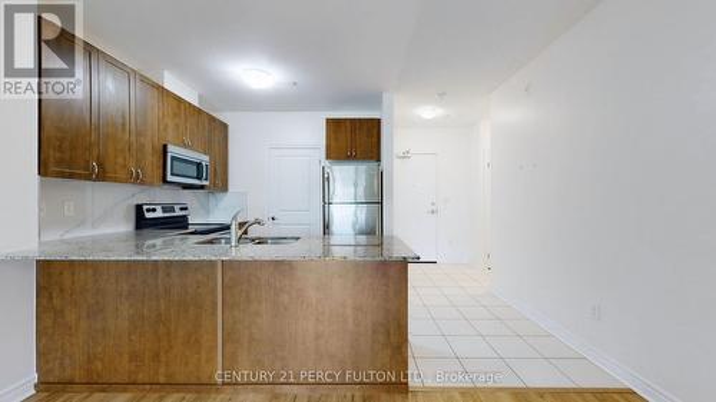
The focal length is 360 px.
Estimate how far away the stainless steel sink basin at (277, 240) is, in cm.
263.0
